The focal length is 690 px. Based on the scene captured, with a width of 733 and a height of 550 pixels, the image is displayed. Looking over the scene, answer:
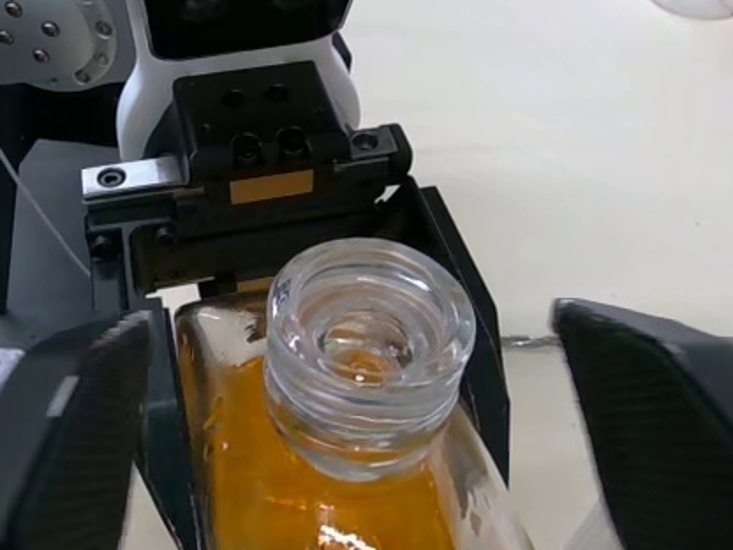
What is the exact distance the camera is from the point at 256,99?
14.5 centimetres

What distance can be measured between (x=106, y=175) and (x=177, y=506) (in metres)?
0.073

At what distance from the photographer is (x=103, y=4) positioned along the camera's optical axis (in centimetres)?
20.4

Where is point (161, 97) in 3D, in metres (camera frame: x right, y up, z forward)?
(-0.046, 0.039, 0.149)

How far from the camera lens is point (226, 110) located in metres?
0.143

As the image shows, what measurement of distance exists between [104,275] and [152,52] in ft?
0.160

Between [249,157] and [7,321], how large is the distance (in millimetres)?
1230

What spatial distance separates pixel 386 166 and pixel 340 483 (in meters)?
0.076

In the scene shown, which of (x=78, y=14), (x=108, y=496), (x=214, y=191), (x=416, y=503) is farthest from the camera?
(x=78, y=14)

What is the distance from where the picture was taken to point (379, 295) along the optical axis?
4.34 inches

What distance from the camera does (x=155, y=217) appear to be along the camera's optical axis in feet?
0.481

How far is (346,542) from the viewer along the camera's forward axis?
102 millimetres

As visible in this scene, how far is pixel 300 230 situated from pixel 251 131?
29mm

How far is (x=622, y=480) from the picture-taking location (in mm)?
89

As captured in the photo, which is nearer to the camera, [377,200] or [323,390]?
[323,390]

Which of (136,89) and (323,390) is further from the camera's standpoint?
(136,89)

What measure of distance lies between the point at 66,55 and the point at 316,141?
0.120 m

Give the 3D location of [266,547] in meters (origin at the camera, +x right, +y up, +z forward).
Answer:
(-0.015, -0.041, 0.103)

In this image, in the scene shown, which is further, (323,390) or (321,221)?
(321,221)

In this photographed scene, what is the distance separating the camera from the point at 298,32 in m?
0.141

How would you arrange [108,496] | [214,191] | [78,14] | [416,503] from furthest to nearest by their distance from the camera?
1. [78,14]
2. [214,191]
3. [416,503]
4. [108,496]

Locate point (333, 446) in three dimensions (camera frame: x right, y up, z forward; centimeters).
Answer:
(-0.5, -2.5, 10.2)

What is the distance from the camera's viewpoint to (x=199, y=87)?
0.469ft
